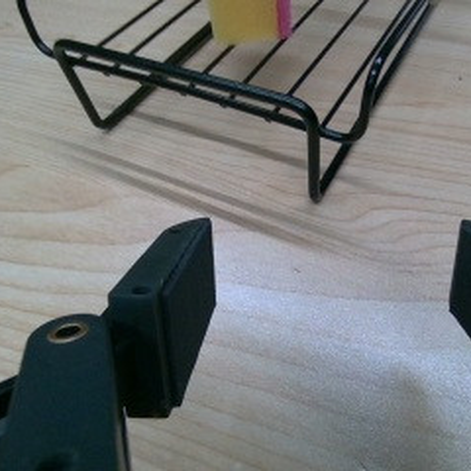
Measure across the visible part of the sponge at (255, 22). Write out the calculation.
Real size ≈ 2.9 cm
Opposite edges: (212, 22), (289, 22)
Size in pixels = 289 − 212 = 77 px
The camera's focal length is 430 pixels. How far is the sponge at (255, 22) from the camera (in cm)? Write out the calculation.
Depth = focal length × real size ÷ size in pixels = 430 × 2.9 ÷ 77 = 16.2 cm
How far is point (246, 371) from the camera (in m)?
0.13
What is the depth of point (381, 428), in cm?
11.7
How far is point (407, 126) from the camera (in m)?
0.19
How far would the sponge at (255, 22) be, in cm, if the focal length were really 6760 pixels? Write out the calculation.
Depth = focal length × real size ÷ size in pixels = 6760 × 2.9 ÷ 77 = 254.6 cm
